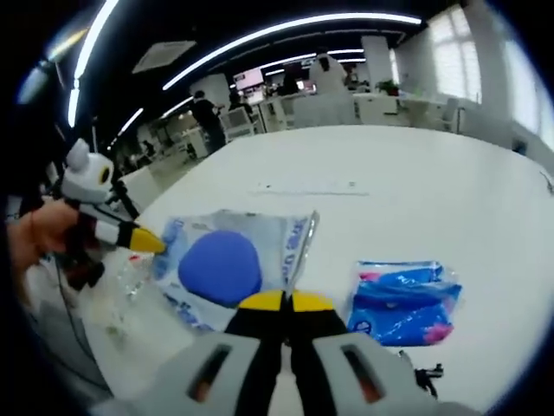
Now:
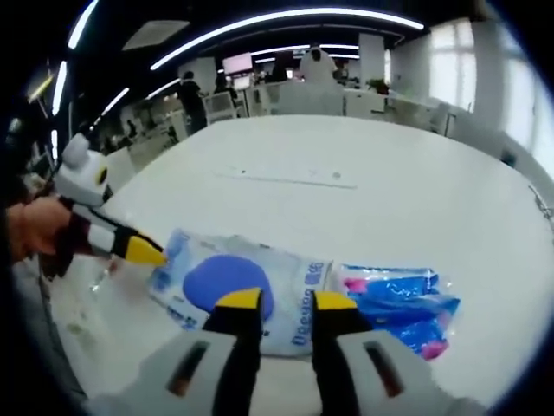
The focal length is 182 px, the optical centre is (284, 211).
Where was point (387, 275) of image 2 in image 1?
[397, 268]
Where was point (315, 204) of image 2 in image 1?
[333, 211]
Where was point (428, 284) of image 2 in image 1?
[434, 275]
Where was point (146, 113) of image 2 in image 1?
[163, 132]
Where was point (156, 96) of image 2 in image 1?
[170, 115]
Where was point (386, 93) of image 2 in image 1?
[396, 94]
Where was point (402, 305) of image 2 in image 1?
[407, 291]
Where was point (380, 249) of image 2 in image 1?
[390, 246]
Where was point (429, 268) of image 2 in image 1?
[435, 260]
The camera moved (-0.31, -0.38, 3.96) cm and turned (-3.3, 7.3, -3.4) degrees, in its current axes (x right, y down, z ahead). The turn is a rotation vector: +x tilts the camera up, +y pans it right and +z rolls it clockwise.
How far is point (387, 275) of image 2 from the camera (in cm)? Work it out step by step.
In image 1: (397, 268)
Lens distortion: too large to triangulate
Depth by eye: about 17.5 cm
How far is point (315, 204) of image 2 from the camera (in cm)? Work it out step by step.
In image 1: (333, 211)
Lens distortion: small
Without the rotation = (333, 211) rotated by (3.3, -7.3, 3.4) degrees = (309, 203)
Shift in x = 309 - 315 = -6 px, too small to triangulate
Depth by eye: about 28.2 cm
